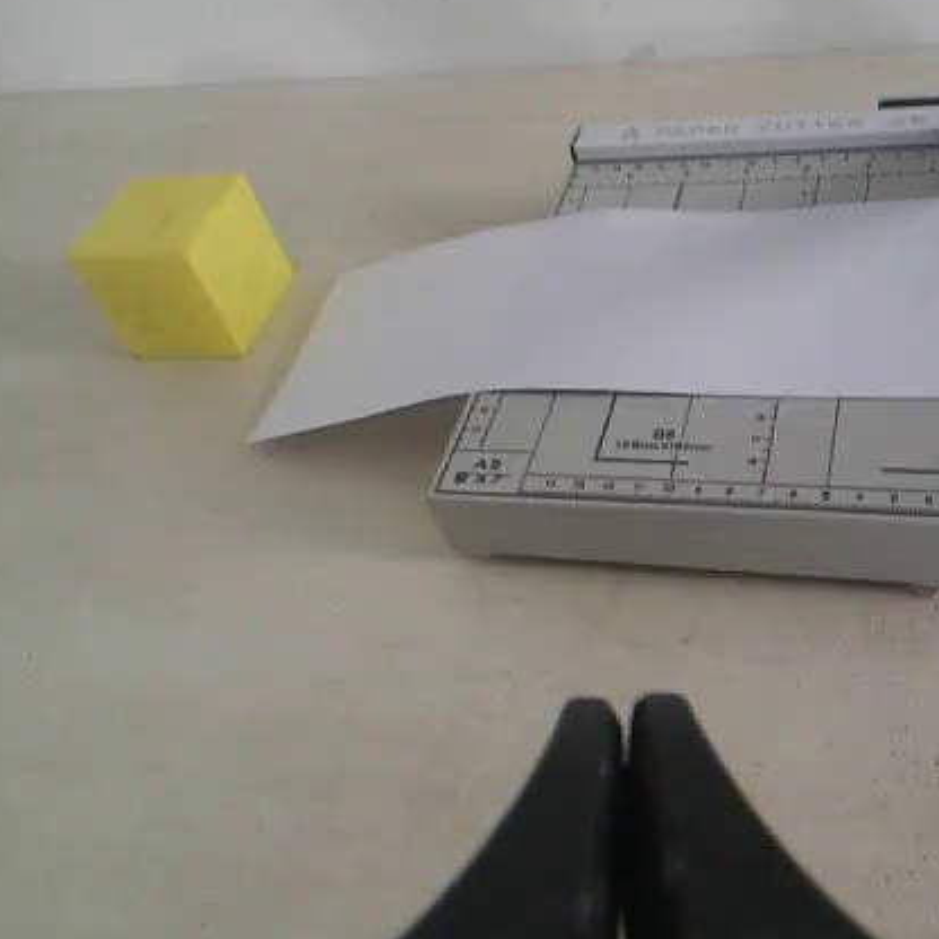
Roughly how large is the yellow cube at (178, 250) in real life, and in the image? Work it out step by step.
Physical span ≈ 9.7 cm
Edges: (132, 181), (246, 352)
Span in the image = √((246 − 132)² + (352 − 181)²) = 206 px
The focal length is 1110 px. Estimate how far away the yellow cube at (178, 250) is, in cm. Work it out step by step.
Distance = focal length × physical span / span in the image = 1110 × 9.7 / 206 = 52.3 cm
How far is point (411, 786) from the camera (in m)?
0.346
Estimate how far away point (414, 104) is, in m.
0.657
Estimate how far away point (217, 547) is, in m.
0.434
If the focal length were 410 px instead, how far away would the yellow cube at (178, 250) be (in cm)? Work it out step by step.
Distance = focal length × physical span / span in the image = 410 × 9.7 / 206 = 19.3 cm
